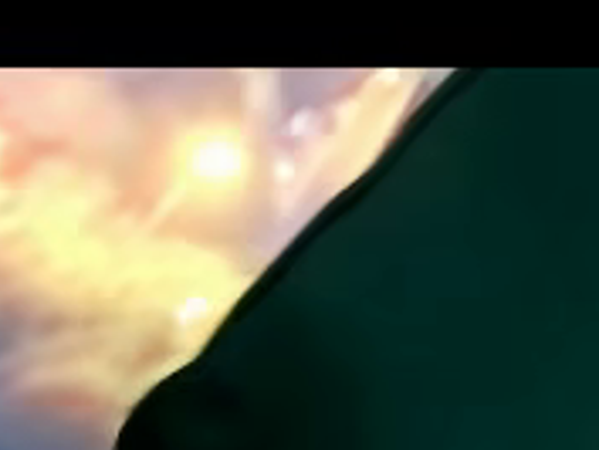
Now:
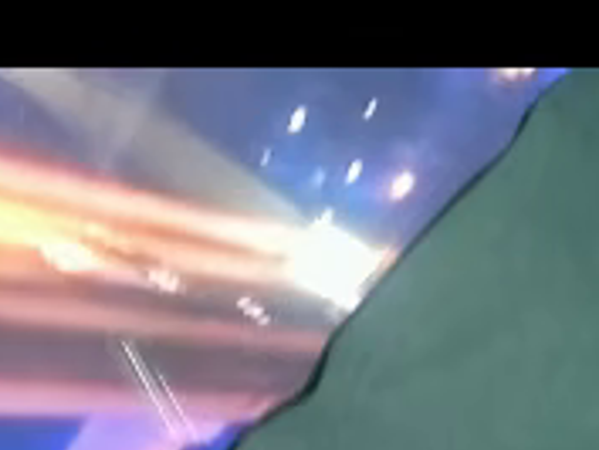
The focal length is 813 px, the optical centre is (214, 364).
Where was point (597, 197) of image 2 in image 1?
out of view
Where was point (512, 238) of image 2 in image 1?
out of view
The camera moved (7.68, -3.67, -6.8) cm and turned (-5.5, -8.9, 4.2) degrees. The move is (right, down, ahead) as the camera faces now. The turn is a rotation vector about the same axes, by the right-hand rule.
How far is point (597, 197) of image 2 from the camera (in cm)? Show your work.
Same point in image 1: out of view, so can't triangulate
Depth by eye ≈ 30.2 cm
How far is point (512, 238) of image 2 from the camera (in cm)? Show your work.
Same point in image 1: out of view, so can't triangulate
Depth by eye ≈ 29.7 cm
